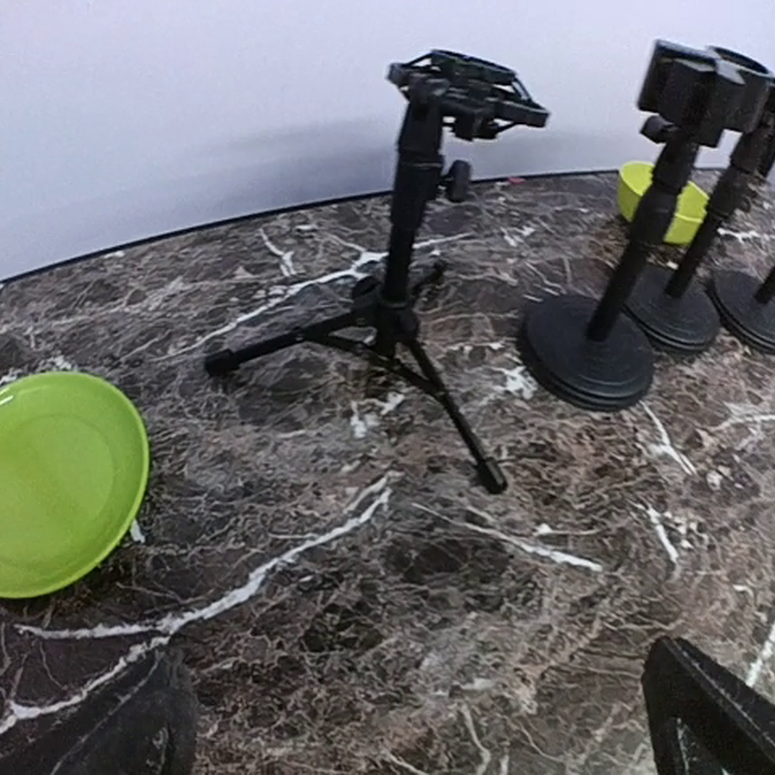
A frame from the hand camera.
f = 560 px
left or right from the gripper to the green plate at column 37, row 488 = left
the green plate forward distance from tips along the gripper's axis = 6.3 in
